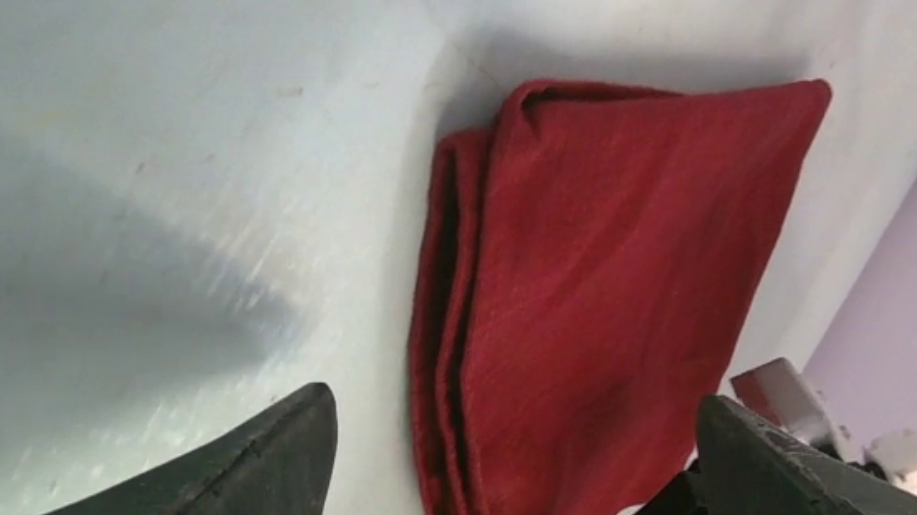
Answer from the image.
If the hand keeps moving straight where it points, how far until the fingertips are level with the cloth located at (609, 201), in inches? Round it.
3
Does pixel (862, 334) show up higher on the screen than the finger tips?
yes
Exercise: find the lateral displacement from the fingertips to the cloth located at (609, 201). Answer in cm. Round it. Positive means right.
+3
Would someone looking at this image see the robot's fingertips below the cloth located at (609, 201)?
yes
